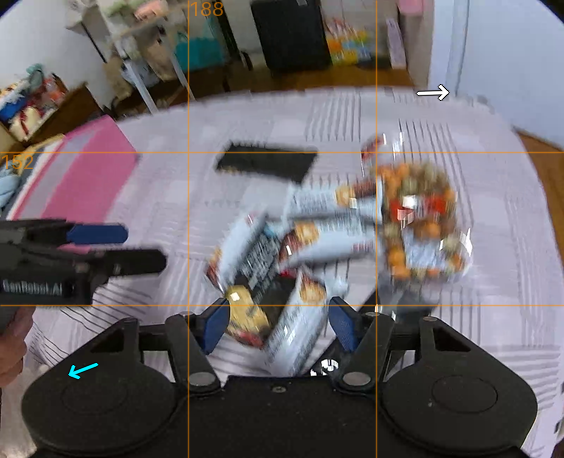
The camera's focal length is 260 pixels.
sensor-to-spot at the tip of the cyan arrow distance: 0.047 metres.
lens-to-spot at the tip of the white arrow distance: 0.889 metres.
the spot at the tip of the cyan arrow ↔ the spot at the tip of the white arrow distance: 1.408 metres.
